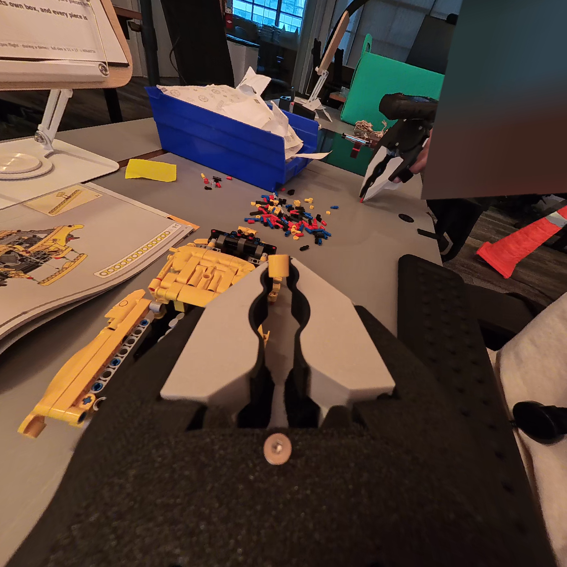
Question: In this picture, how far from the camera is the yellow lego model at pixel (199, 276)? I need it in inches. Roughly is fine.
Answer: 8 in

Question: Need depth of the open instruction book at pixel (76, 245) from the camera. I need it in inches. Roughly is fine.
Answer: 11 in

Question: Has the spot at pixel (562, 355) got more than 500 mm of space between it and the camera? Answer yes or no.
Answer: no

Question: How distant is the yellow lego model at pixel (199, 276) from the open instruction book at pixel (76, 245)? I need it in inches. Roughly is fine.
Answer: 7 in

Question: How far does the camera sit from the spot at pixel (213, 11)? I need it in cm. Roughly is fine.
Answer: 113 cm

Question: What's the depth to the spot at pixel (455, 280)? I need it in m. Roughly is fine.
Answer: 0.35 m

